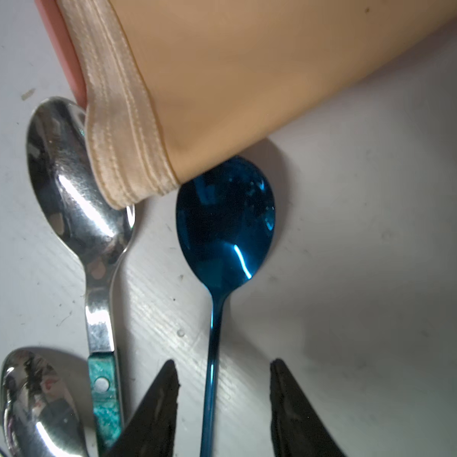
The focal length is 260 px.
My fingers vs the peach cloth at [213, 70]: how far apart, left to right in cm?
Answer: left: 0.2 centimetres
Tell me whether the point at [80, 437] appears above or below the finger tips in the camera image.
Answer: below
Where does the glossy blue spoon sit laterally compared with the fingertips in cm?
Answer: right: 0.3 centimetres
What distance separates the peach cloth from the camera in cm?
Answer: 9.5 centimetres
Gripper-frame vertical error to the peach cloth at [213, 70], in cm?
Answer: up: 9.4 centimetres
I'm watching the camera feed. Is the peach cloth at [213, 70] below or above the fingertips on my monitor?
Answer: above
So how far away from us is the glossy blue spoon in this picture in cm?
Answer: 10.6 centimetres
